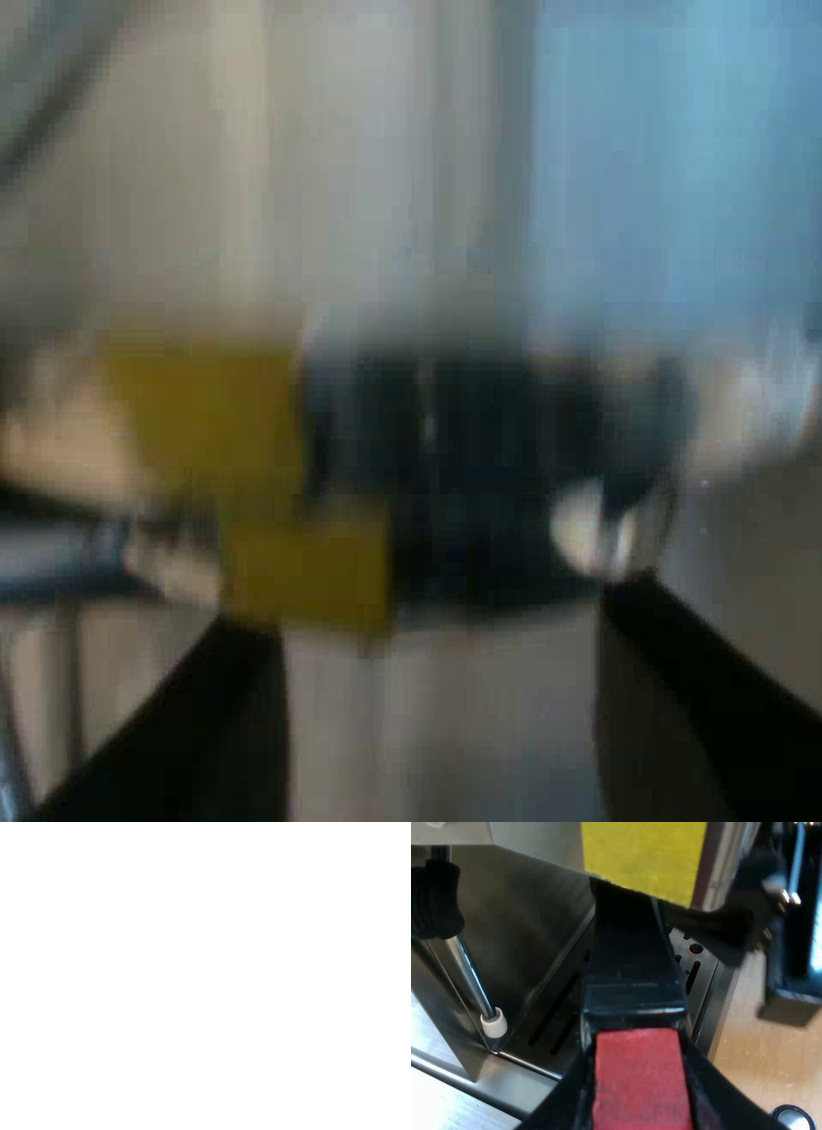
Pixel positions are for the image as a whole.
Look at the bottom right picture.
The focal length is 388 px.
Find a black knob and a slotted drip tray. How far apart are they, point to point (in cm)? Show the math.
Black knob: at (433, 896), depth ~ 14.4 cm
Slotted drip tray: at (559, 1027), depth ~ 25.7 cm
Offset across the image ~ 6.6 cm
Depth offset = 25.7 - 14.4 = 11.3 cm
Straight-line distance = sqrt(offset across the image**2 + depth offset**2) = sqrt(6.6**2 + 11.3**2) = 13.1 cm
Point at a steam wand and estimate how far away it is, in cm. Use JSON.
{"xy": [475, 989], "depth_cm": 19.4}
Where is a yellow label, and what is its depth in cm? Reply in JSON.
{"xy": [645, 854], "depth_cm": 8.1}
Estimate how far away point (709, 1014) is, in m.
0.273
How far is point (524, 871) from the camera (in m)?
0.214
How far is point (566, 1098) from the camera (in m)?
0.084
